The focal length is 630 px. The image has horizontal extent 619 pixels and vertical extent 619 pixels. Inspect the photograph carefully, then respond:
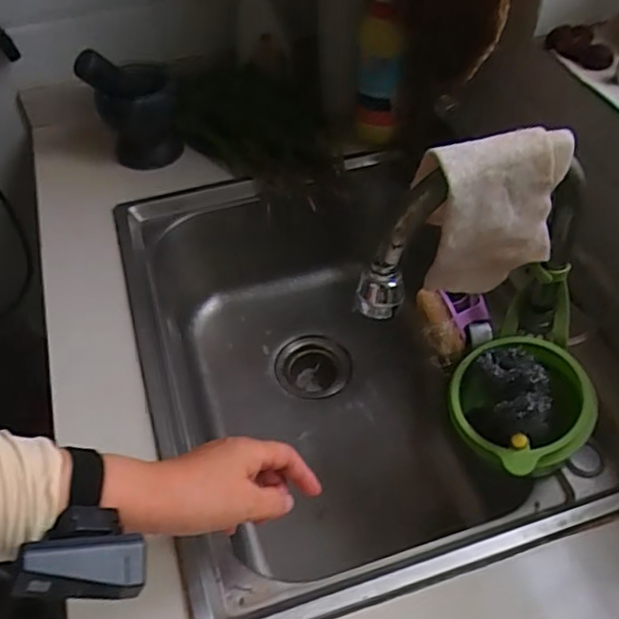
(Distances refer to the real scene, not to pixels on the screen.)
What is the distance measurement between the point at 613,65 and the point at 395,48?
11.40 inches

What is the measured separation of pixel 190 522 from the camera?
0.42 meters

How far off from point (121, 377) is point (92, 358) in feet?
0.16

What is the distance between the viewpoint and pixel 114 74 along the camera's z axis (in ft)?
2.63

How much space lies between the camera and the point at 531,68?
76.5 centimetres

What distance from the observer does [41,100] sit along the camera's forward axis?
0.85 metres

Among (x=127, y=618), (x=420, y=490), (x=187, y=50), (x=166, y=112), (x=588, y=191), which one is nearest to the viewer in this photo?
(x=127, y=618)

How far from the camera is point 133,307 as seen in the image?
89.4cm

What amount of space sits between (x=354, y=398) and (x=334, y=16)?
0.66m

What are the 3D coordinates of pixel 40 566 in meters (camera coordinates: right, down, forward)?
(-0.147, 0.140, 0.341)

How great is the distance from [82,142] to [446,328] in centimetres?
59.2

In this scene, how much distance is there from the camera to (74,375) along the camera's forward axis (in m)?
0.88

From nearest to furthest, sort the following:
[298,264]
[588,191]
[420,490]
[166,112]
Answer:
[588,191] → [420,490] → [166,112] → [298,264]

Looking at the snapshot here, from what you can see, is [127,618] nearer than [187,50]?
Yes

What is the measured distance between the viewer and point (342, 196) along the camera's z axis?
904mm

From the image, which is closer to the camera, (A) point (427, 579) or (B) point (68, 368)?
(A) point (427, 579)

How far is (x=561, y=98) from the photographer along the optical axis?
30.98 inches

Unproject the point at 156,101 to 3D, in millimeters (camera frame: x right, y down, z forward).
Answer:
(-209, -283, 852)

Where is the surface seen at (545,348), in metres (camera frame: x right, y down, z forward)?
(0.221, 0.036, 0.585)

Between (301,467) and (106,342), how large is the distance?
479 millimetres

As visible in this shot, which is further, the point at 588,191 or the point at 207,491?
the point at 588,191

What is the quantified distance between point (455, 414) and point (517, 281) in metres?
0.14

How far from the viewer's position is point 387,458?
0.80m
